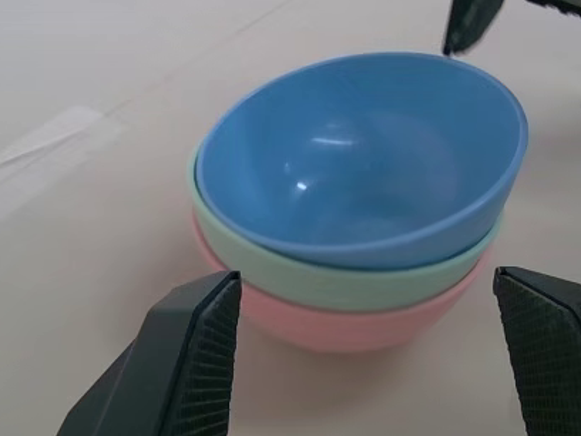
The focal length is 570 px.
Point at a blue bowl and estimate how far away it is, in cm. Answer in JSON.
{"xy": [369, 161], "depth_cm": 28.9}
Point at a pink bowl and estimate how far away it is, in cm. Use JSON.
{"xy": [309, 328], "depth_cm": 21.2}
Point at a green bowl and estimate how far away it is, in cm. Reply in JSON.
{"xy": [299, 282], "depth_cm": 19.7}
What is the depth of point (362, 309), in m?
0.20
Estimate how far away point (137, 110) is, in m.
0.43
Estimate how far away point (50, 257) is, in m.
0.31
